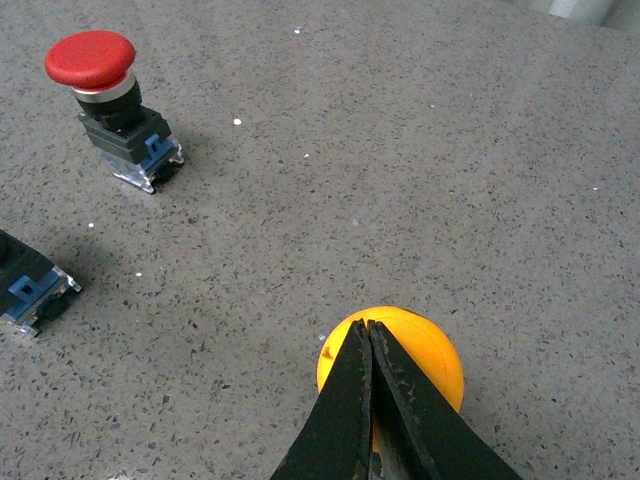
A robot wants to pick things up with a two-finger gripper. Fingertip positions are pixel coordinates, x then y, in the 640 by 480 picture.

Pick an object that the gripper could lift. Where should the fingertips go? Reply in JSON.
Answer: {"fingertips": [[44, 98], [188, 116]]}

